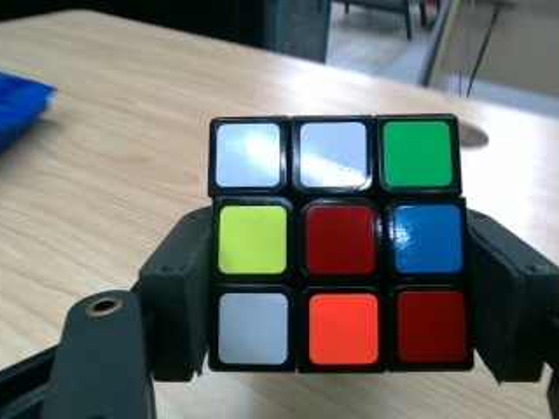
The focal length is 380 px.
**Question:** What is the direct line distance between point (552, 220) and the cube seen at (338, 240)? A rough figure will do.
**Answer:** The distance from point (552, 220) to the cube seen at (338, 240) is 20 cm.

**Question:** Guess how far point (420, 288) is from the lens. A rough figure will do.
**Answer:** The distance from the camera to point (420, 288) comes out to 8 cm.

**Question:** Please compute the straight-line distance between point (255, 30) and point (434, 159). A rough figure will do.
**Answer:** A straight line from point (255, 30) to point (434, 159) would be 143 cm long.

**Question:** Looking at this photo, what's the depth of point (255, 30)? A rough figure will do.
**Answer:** The camera sees point (255, 30) at a depth of 136 cm.

